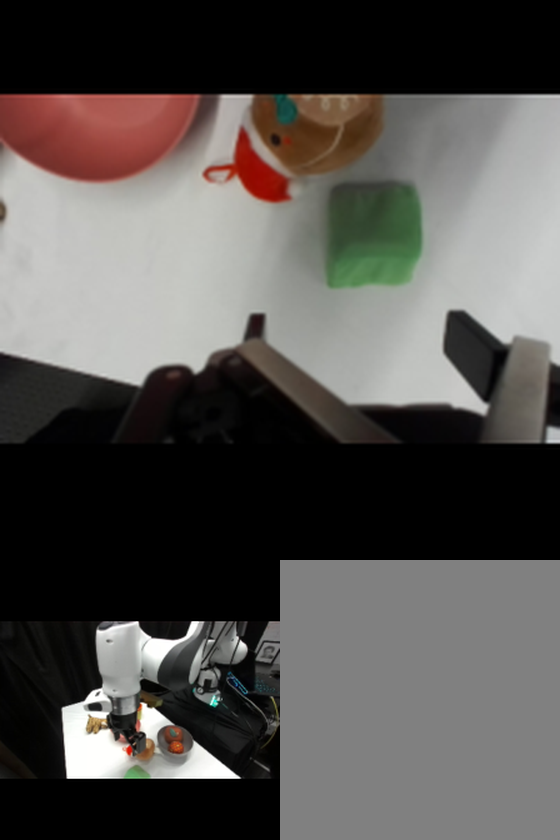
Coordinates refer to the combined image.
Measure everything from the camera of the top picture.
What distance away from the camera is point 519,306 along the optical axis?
1.106ft

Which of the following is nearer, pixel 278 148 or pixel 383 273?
pixel 278 148

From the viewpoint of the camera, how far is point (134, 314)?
363 mm

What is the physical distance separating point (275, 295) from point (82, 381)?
0.770 meters

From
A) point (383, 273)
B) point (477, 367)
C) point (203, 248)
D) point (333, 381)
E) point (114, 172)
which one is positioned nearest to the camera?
point (477, 367)

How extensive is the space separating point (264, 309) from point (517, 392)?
0.281 m

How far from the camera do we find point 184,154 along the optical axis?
0.988ft

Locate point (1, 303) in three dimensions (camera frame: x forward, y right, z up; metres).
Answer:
(0.367, -0.296, -0.025)

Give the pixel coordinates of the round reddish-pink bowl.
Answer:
(95,132)

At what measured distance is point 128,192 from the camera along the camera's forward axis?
0.316 metres

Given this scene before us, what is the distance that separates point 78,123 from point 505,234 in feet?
1.309

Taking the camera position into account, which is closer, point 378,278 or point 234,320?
point 378,278

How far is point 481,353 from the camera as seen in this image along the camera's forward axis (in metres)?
0.117

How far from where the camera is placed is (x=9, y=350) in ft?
1.273

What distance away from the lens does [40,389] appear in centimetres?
91.7

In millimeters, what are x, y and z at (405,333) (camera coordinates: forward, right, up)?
(356, 135, -58)

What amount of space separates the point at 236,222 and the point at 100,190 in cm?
12.9

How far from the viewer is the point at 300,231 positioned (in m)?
0.322
